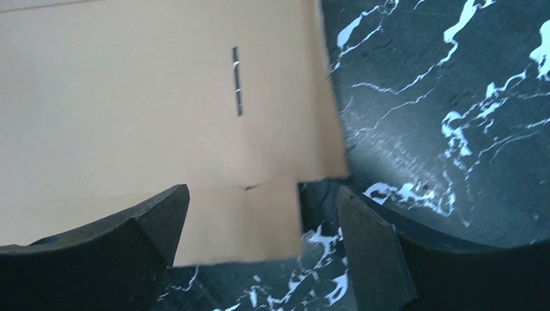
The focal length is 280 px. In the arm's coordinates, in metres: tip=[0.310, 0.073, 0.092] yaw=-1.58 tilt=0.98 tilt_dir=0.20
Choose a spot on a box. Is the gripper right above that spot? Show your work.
Box: at (165, 93)
Where the gripper would land: (293, 187)
Error right in the image ≈ -0.119 m
Error up in the image ≈ 0.087 m
Image right, in the arm's axes = (cos(yaw), sin(yaw)) = (cos(-1.58), sin(-1.58)) = (-0.009, -1.000)
Image up, in the arm's axes = (-sin(yaw), cos(yaw)) = (1.000, -0.009)
Move = error right * image right + error up * image up = -0.119 * (-0.009, -1.000) + 0.087 * (1.000, -0.009) = (0.088, 0.118) m
Goal = tip + move = (0.310, 0.073) + (0.088, 0.118) = (0.398, 0.191) m
Length of the move = sqrt(0.088^2 + 0.118^2) = 0.147 m
Lined up (within 0.02 m)? 0.147 >= 0.02, so no
